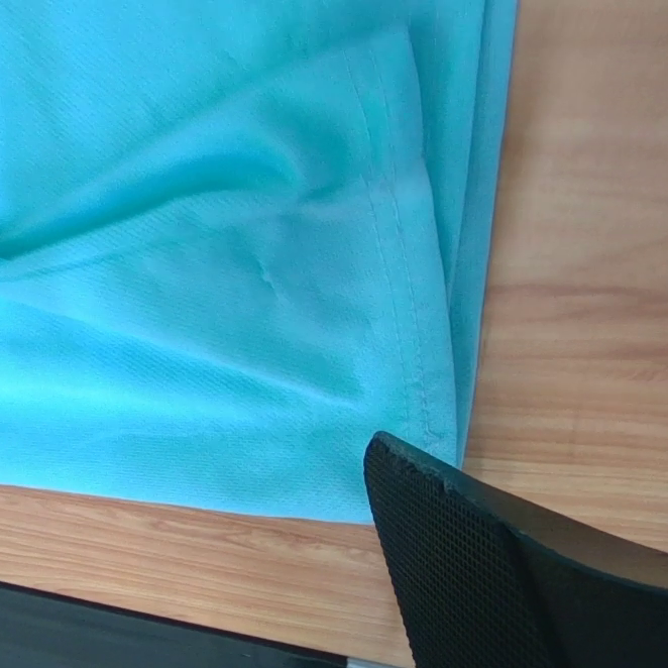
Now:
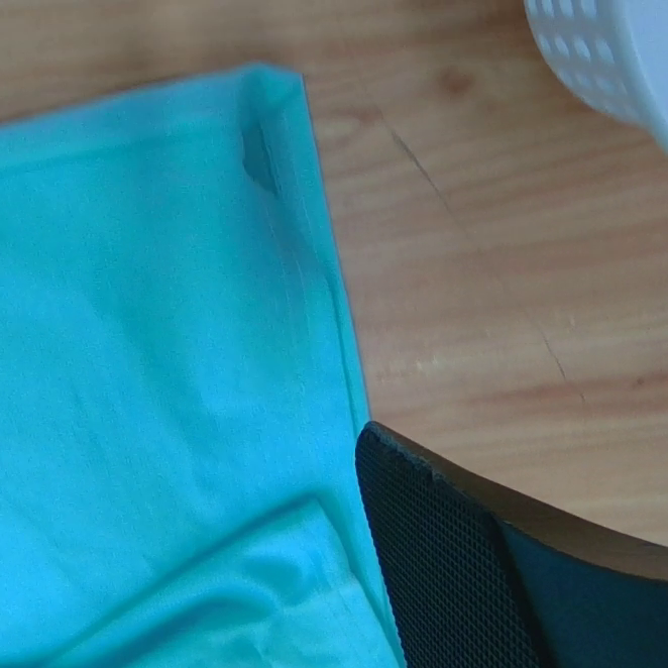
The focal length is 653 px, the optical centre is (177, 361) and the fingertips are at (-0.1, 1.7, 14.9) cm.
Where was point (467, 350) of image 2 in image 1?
out of view
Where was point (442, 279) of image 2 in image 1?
out of view
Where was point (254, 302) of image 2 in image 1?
out of view
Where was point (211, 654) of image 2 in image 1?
[193, 244]
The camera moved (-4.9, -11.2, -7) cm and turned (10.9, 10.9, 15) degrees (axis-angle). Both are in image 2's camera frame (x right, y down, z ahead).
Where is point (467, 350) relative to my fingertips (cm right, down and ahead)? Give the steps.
In image 1: out of view, so can't triangulate
Depth by eye ≈ 23.1 cm
Right of the camera = (x - centre x) · depth / focal length = (467 - 177) · 23.1 / 653 = 10.3 cm
Down from the camera = (y - centre y) · depth / focal length = (350 - 361) · 23.1 / 653 = -0.4 cm
From the fingertips = (right, down, depth) - fingertips = (10.3, -0.4, 23.1) - (-0.1, 1.7, 14.9) = (10.4, -2.1, 8.2) cm
Is that point where the fingertips would close? no
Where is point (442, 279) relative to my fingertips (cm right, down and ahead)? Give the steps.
In image 1: out of view, so can't triangulate
Depth by eye ≈ 22.3 cm
Right of the camera = (x - centre x) · depth / focal length = (442 - 177) · 22.3 / 653 = 9.0 cm
Down from the camera = (y - centre y) · depth / focal length = (279 - 361) · 22.3 / 653 = -2.8 cm
From the fingertips = (right, down, depth) - fingertips = (9.0, -2.8, 22.3) - (-0.1, 1.7, 14.9) = (9.1, -4.5, 7.4) cm
Is that point where the fingertips would close? no
